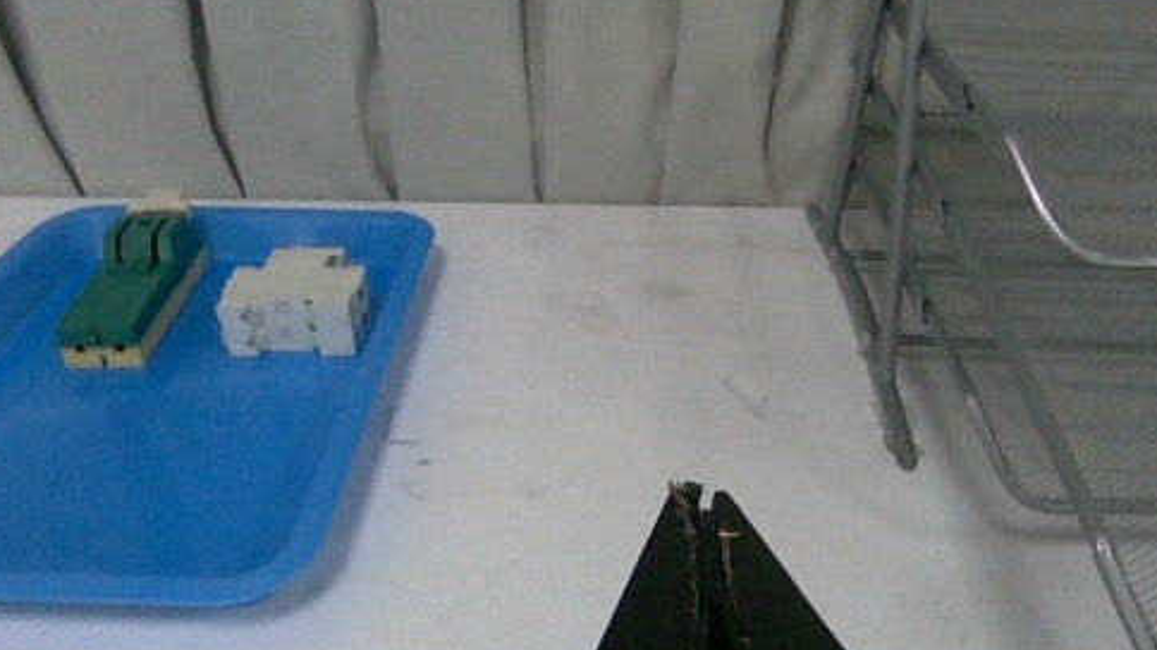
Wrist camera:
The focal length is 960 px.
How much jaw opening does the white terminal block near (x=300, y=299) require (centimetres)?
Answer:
8.2 cm
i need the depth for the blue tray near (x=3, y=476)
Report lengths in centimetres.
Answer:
47.1 cm
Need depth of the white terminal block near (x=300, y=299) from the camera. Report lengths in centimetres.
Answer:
54.3 cm
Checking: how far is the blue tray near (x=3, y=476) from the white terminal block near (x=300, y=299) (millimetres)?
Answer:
170 mm
